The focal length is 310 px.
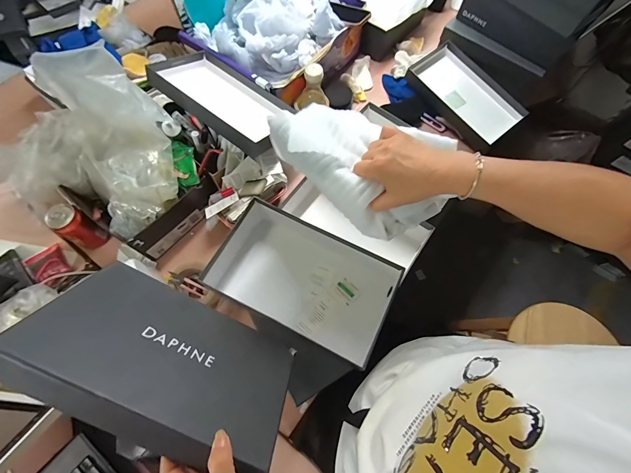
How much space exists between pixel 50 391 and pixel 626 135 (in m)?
1.595

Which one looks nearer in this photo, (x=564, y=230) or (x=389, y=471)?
(x=389, y=471)

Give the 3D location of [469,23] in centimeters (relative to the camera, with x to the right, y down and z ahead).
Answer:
(41.7, -57.7, 82.7)

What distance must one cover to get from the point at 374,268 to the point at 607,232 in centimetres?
34.5

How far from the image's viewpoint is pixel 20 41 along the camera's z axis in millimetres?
1511

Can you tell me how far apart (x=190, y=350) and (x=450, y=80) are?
951 millimetres

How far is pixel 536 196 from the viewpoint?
0.333m

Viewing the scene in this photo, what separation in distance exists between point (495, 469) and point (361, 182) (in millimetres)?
304

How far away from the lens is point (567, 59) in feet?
3.435

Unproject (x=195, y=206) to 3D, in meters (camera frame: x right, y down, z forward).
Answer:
(-0.264, -0.066, 0.679)

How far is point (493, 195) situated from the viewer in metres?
0.354

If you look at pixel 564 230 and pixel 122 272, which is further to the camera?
pixel 122 272

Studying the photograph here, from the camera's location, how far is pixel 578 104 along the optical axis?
3.883ft

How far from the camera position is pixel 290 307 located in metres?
0.565

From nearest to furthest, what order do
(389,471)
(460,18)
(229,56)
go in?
(389,471) < (229,56) < (460,18)

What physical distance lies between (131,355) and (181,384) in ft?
0.214

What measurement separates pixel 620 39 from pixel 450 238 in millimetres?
788

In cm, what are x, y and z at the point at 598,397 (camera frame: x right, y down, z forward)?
(18.0, 10.3, 19.5)

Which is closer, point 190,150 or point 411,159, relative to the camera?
point 411,159

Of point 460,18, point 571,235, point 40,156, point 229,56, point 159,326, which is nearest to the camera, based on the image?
point 571,235

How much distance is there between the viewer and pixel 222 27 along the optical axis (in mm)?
686

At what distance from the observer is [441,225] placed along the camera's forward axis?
1236 millimetres

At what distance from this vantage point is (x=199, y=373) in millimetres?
370
